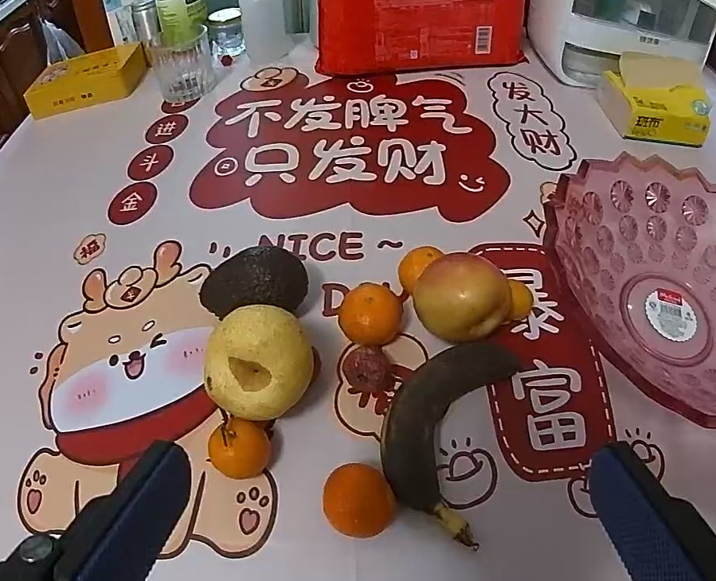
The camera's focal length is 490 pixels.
Input: Tell me: pixel x=673, y=487 or pixel x=257, y=33, which is nearer the camera?
Output: pixel x=673, y=487
Input: What is the distance between the camera and pixel x=389, y=310? Give it in mm. Just the number.
Output: 339
Input: Give me the depth of pixel x=495, y=514. Give it in mm. Just the number.
Output: 277
Input: Tell me whether pixel x=275, y=368 is closer to the camera than pixel x=604, y=294. True or false?
Output: true
Input: What's the z-distance of pixel x=191, y=369 from the camera? Give it in mm. Just the number.
Output: 348
